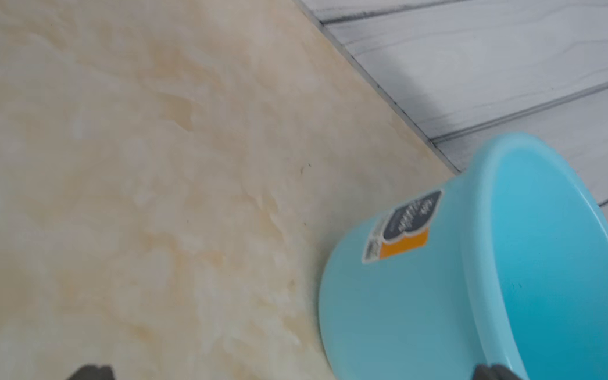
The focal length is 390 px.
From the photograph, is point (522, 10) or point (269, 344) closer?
point (269, 344)

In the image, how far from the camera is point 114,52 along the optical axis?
29.8 centimetres

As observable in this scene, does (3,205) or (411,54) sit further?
(411,54)

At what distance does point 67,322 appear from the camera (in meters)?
0.235

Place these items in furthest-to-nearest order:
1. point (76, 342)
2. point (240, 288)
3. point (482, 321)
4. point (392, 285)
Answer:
point (240, 288)
point (392, 285)
point (76, 342)
point (482, 321)

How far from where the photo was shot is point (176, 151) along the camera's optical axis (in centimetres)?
31.0

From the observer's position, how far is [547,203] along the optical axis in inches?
13.03

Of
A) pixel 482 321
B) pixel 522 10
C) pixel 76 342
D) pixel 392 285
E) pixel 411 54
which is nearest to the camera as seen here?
pixel 482 321

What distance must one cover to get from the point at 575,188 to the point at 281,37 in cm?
29.9

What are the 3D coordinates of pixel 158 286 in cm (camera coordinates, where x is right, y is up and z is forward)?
(-10.3, -6.2, 27.4)

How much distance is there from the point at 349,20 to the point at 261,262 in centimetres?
30.6

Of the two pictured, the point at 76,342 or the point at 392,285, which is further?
the point at 392,285

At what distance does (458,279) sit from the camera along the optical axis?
235 mm

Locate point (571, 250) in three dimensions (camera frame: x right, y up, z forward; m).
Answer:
(0.219, -0.044, 0.342)

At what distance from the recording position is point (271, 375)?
0.311 metres

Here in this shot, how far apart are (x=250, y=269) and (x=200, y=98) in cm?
14.6

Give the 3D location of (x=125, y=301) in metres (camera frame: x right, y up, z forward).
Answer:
(-0.119, -0.068, 0.258)

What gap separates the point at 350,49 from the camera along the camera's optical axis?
50.1 centimetres

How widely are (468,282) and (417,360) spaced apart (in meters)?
0.068

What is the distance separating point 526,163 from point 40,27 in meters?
0.371

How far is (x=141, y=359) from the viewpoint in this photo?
0.256 meters

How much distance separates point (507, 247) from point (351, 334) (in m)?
0.158

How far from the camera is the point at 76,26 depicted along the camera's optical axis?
283mm
